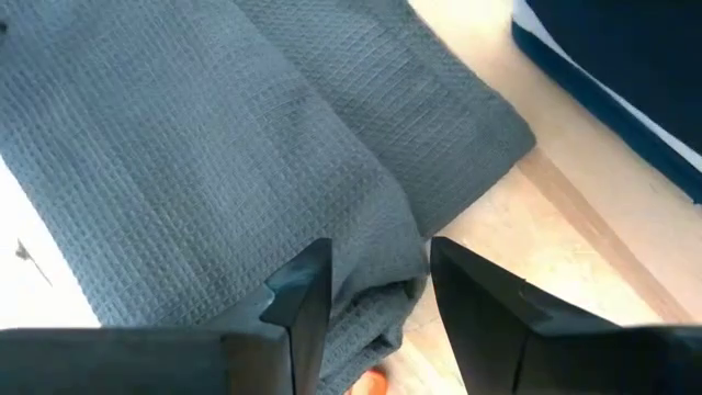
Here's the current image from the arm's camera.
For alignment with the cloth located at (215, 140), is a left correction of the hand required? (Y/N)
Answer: Y.
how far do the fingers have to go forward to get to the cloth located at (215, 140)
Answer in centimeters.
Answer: 5.3 cm.
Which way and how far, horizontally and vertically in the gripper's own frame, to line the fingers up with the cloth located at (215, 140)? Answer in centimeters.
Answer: 6.7 cm left / 2.5 cm up.
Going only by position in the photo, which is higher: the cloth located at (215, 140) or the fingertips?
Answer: The cloth located at (215, 140).
